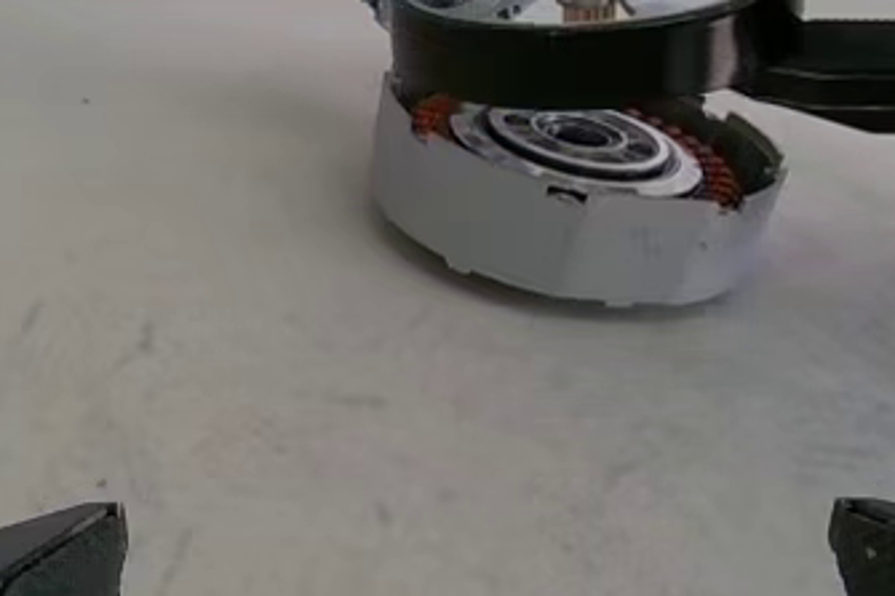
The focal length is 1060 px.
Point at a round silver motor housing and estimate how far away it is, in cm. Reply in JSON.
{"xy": [551, 233], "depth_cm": 22.0}
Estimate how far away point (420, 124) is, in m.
0.230
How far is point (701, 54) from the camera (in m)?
0.188
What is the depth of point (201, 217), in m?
0.237
